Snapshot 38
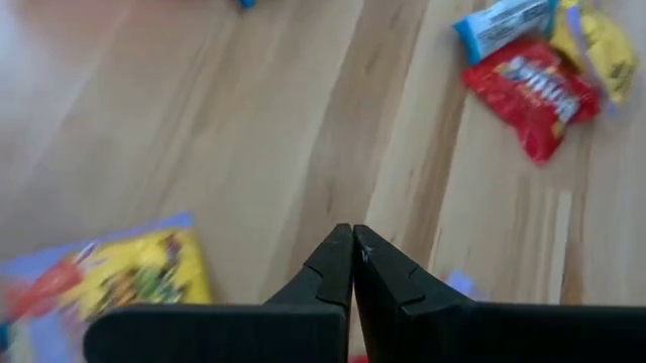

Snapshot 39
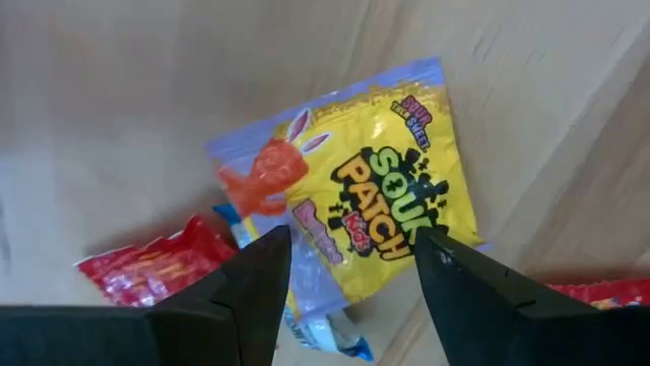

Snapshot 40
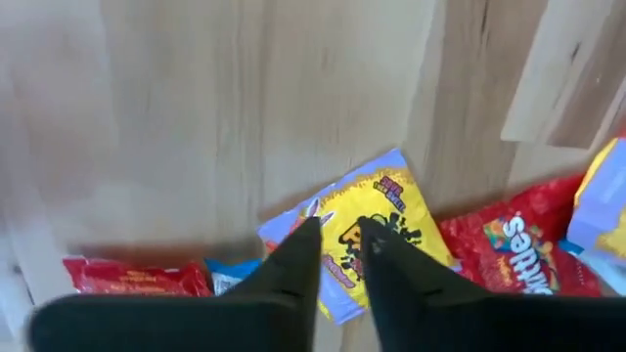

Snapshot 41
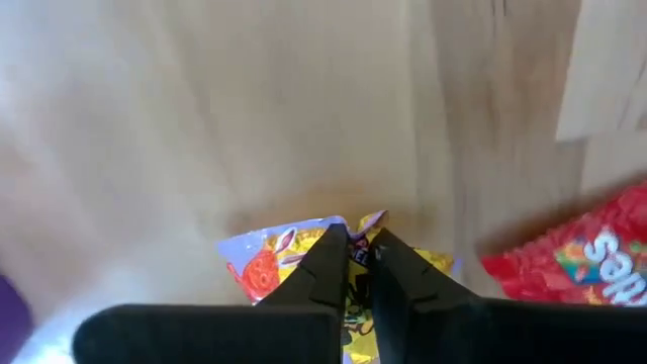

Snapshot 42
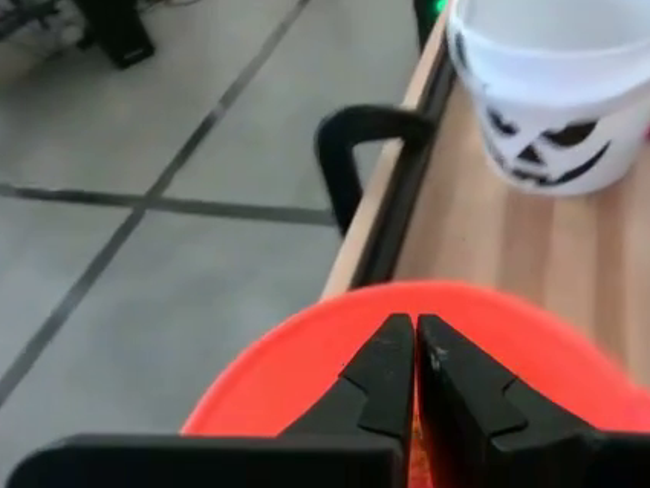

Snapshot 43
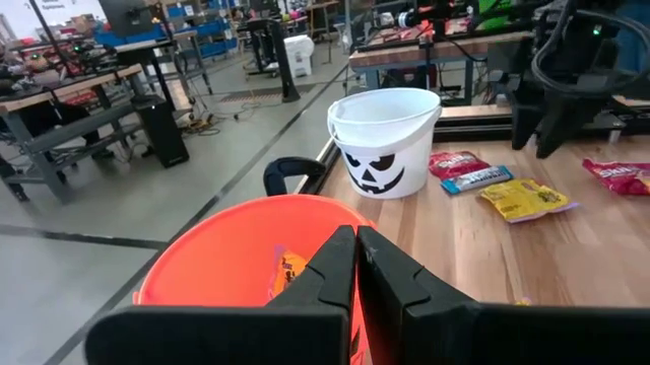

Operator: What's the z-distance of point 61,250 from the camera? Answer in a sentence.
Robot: The distance from the camera to point 61,250 is 208.5 cm.
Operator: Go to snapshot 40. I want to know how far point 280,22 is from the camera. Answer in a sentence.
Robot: Measured from the camera, point 280,22 is 12.8 cm away.
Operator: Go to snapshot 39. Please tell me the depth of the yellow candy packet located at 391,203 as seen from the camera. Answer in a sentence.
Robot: Looking through the camera, the yellow candy packet located at 391,203 is about 10.8 cm away.
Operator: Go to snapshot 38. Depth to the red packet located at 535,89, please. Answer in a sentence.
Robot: As far as I can tell, the red packet located at 535,89 is 21.7 cm from the camera.
